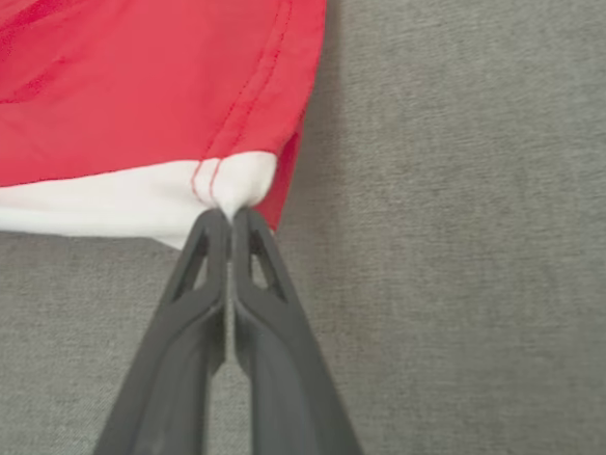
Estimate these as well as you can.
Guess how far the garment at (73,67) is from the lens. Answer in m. 0.221 m
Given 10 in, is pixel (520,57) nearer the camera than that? yes
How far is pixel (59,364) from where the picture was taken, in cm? 18.2 cm
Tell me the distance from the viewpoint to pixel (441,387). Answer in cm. 14.6 cm
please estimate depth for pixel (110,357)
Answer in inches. 6.9 in
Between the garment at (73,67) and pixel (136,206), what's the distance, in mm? 101 mm
